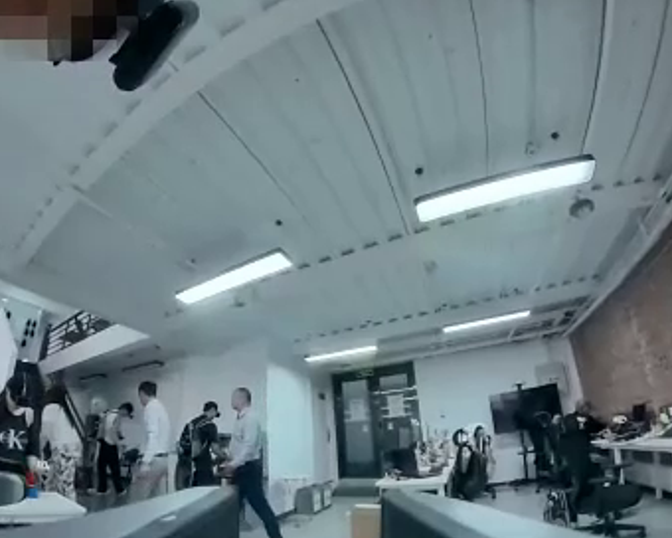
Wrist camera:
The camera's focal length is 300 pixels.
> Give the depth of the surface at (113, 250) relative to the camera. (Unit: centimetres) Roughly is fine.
263 centimetres
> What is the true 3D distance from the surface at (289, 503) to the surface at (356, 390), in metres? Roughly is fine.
2.61 metres
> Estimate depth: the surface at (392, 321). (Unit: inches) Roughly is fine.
198 inches
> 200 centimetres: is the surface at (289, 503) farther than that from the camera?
yes
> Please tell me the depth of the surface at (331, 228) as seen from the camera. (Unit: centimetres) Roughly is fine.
287 centimetres
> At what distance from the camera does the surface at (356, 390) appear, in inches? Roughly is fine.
226 inches
